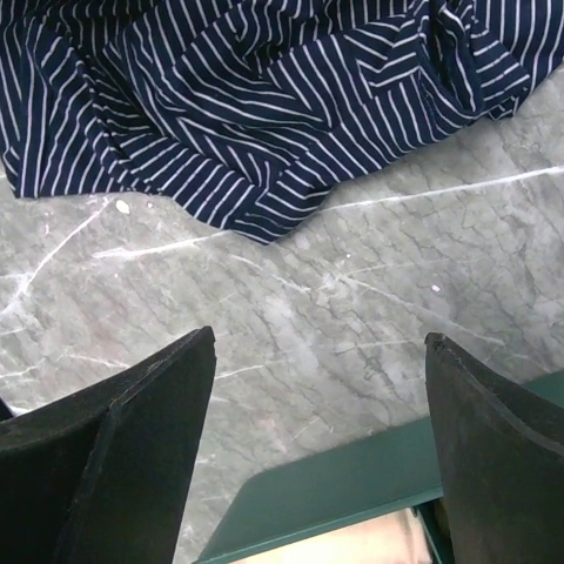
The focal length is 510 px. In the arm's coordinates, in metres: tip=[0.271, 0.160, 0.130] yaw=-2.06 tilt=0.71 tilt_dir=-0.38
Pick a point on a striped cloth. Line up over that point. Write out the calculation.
Striped cloth: pixel (225, 105)
Going straight down, the gripper lands at: (348, 277)
Gap right in the image ≈ -0.057 m
Gap up in the image ≈ 0.084 m
Image right, in the arm's axes = (cos(yaw), sin(yaw)) = (cos(-2.06), sin(-2.06)) = (-0.470, -0.883)
Image up, in the arm's axes = (-sin(yaw), cos(yaw)) = (0.883, -0.470)
Move = gap right × image right + gap up × image up = -0.057 × (-0.470, -0.883) + 0.084 × (0.883, -0.470) = (0.101, 0.011) m
Target = tip + move = (0.271, 0.160) + (0.101, 0.011) = (0.372, 0.171) m
Distance to move = √(0.101² + 0.011²) = 0.102 m
Lined up already (within 0.02 m)? 0.102 ≥ 0.02, so no
